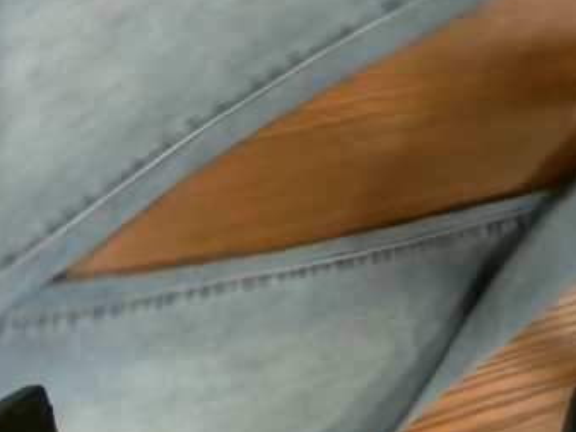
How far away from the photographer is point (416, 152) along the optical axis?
38.1 centimetres

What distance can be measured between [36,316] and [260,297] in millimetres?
139

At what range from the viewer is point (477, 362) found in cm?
41.5

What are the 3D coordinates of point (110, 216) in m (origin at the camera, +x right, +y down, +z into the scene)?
(-0.109, 0.000, 0.347)

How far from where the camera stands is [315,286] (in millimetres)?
382

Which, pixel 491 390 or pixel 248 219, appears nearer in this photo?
pixel 248 219

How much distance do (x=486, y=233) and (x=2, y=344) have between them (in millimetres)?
333

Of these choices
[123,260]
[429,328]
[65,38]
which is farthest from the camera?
[429,328]

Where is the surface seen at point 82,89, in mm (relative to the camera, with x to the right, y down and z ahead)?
(-120, -75, 333)

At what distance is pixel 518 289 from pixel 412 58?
0.19 metres

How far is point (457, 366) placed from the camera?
1.348 feet

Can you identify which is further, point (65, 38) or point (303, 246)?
point (303, 246)

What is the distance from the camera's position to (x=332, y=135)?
367 mm

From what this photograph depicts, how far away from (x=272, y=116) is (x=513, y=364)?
0.27 metres

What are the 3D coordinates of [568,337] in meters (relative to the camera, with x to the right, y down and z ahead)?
(0.224, 0.097, 0.430)

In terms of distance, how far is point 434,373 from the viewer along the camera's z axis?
0.41 metres

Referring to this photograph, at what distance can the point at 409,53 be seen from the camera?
368 millimetres

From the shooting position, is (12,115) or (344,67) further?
(344,67)

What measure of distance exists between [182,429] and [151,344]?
6.5 cm

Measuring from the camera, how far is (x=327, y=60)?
0.36 m

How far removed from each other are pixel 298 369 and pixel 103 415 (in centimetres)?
13.2

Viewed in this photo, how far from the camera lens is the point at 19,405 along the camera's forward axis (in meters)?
0.09

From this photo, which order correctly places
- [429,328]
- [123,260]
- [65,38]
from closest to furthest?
1. [65,38]
2. [123,260]
3. [429,328]
